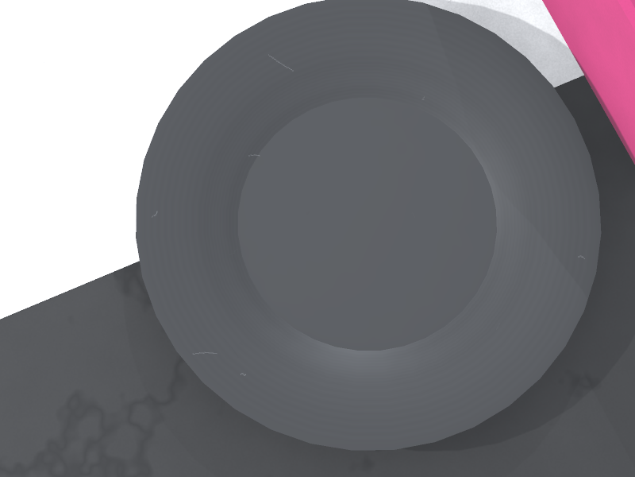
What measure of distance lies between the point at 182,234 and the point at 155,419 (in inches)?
2.84

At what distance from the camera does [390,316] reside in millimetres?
574

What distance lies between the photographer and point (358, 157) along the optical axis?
587 mm

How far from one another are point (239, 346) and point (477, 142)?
12.5 cm

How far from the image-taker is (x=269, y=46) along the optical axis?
0.587m

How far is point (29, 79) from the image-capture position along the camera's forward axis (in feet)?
1.961

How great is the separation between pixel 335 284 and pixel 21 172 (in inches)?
5.28

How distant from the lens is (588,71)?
59.3 cm

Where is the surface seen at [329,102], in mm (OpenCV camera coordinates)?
(5, -55, 592)

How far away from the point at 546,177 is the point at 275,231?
4.28 inches

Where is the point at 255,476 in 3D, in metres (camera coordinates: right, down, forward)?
(-0.024, 0.092, 0.565)

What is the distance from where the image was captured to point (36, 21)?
0.603 metres

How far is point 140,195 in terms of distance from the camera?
57.3 centimetres

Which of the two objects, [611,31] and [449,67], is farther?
[449,67]

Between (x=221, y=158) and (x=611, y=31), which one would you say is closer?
(x=611, y=31)

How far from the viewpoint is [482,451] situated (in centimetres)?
56.8
